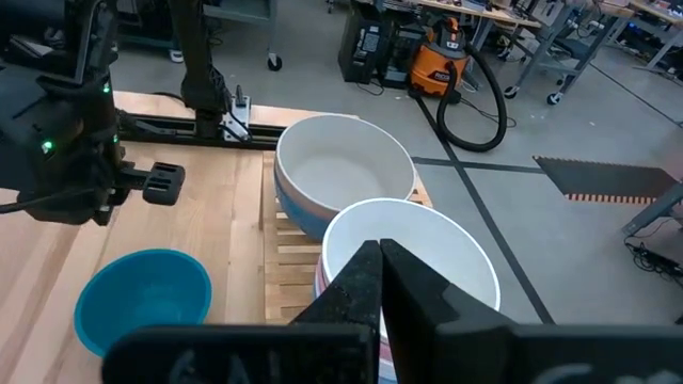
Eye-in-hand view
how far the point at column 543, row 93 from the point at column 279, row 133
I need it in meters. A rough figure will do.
3.86m
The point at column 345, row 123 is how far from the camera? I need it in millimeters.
468mm
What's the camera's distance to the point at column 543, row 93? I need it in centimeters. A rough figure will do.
373cm
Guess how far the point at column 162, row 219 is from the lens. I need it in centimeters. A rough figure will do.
60cm
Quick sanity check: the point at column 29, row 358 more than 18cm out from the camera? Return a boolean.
True
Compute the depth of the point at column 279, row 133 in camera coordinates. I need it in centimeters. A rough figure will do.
82cm
